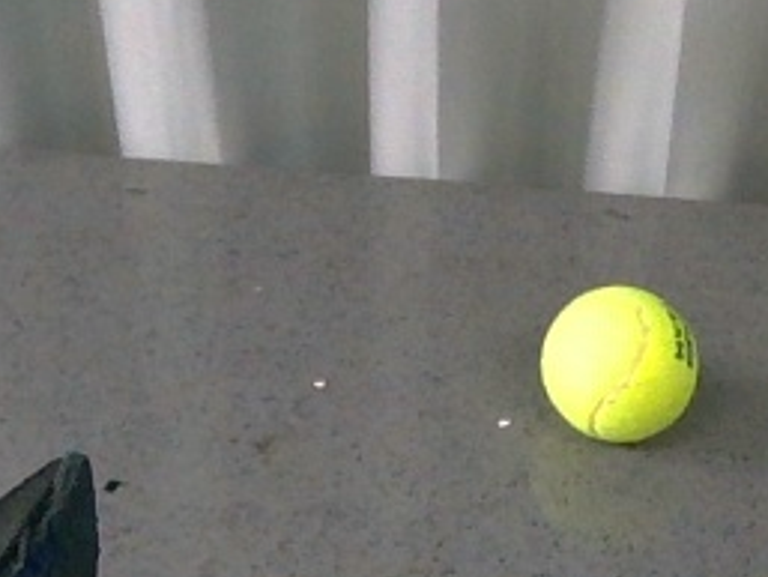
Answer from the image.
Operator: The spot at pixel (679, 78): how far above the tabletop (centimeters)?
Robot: 8.2 centimeters
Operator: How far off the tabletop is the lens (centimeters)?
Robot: 33.4 centimeters
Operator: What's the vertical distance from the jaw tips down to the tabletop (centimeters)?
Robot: 26.4 centimeters
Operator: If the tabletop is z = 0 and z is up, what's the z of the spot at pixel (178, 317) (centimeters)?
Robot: 0.0 centimeters
